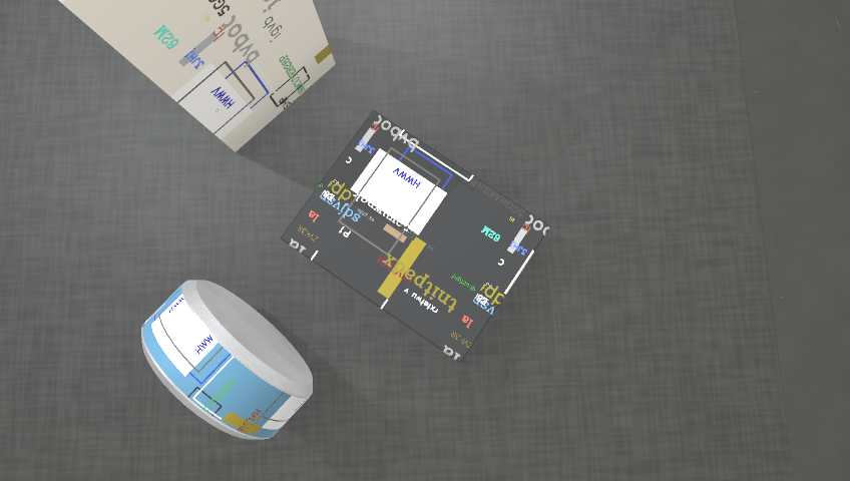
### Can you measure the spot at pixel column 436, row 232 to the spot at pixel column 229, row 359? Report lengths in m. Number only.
0.12

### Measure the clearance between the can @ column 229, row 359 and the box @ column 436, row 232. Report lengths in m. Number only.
0.04

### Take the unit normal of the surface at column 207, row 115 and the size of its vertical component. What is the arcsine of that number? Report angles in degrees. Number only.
0

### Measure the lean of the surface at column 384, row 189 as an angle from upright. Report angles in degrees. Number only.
90

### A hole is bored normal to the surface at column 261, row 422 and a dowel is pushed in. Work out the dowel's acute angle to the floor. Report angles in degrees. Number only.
32

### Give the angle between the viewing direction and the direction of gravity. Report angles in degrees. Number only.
8

